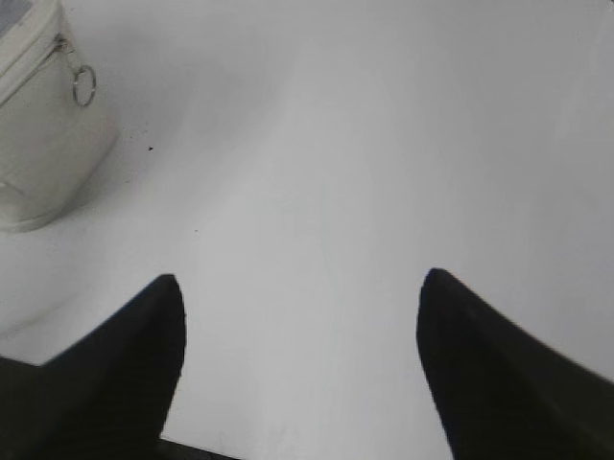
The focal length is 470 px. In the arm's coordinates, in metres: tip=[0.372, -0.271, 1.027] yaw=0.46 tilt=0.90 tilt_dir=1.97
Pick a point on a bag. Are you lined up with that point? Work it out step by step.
Bag: at (43, 144)
Where the gripper would land if lowered vertically: (272, 402)
Offset right in the image: about -0.153 m
Offset up in the image: about 0.149 m
Image right, in the arm's axes = (cos(yaw), sin(yaw)) = (cos(0.46), sin(0.46)) = (0.896, 0.444)
Image up, in the arm's axes = (-sin(yaw), cos(yaw)) = (-0.444, 0.896)
Move = offset right * image right + offset up * image up = -0.153 * (0.896, 0.444) + 0.149 * (-0.444, 0.896) = (-0.203, 0.066) m
Target = tip + move = (0.372, -0.271) + (-0.203, 0.066) = (0.169, -0.205) m
Distance to move = sqrt((-0.203)^2 + 0.066^2) = 0.213 m
Lined up (within 0.02 m)? 0.213 >= 0.02, so no
